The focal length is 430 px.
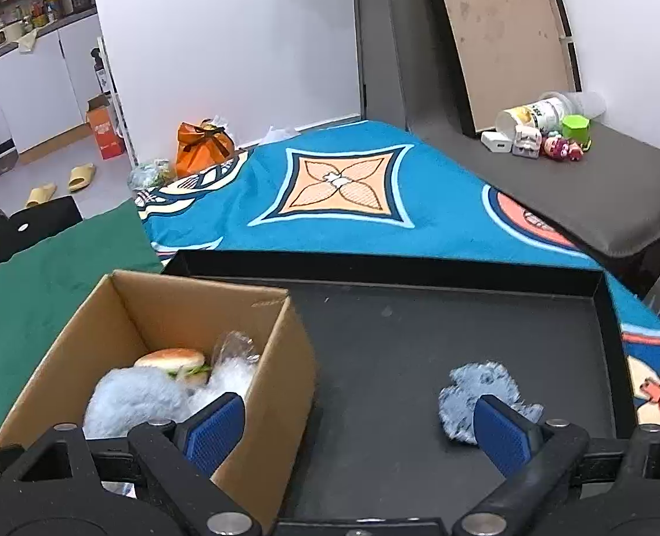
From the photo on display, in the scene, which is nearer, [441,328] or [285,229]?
[441,328]

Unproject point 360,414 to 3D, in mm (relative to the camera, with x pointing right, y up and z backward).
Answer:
(21, -104, -298)

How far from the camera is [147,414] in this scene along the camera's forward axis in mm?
226

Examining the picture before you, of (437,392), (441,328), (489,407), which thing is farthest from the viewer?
(441,328)

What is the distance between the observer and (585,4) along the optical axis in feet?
2.185

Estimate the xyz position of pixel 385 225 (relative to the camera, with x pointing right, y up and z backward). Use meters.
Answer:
(0.060, 0.046, -0.469)

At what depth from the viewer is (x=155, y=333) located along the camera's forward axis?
32.2 centimetres

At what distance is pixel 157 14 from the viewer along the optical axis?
1.183 metres

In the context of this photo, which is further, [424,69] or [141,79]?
[141,79]

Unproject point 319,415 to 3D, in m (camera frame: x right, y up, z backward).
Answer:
(-0.008, -0.106, -0.302)

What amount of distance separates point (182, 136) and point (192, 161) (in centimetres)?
9.5

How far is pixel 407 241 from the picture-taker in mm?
445

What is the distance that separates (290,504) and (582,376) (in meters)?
0.236

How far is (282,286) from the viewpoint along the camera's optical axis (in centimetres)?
41.0

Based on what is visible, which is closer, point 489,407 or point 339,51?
point 489,407

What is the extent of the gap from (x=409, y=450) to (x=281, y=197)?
363 millimetres

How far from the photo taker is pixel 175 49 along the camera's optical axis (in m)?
1.281

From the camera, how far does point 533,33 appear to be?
2.363 ft

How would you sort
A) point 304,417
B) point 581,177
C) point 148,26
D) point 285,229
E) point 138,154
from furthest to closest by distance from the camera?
point 138,154, point 148,26, point 581,177, point 285,229, point 304,417

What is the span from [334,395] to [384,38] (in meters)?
1.435

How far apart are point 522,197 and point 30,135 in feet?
9.033

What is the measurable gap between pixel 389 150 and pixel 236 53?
107.4 centimetres

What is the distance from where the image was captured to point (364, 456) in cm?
27.3
